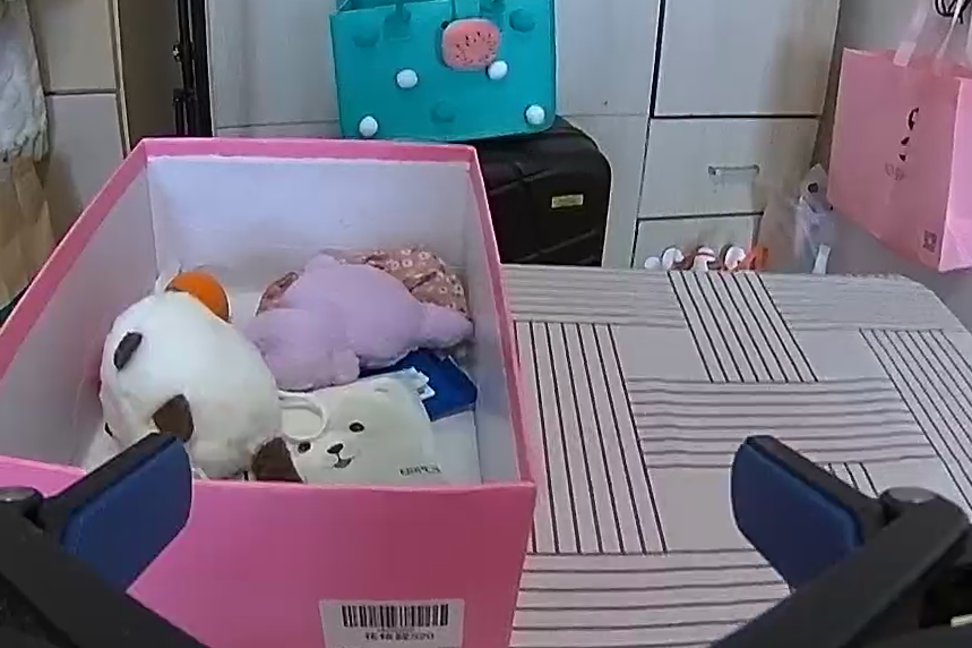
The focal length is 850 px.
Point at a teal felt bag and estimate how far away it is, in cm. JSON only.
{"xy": [441, 66], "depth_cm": 107.1}
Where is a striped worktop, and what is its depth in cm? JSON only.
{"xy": [765, 384], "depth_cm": 47.6}
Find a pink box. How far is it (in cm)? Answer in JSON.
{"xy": [334, 547], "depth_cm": 25.1}
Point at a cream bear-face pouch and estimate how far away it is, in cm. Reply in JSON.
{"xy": [370, 444], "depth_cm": 37.2}
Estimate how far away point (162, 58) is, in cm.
141.5
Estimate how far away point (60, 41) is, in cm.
123.9
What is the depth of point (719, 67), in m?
1.33
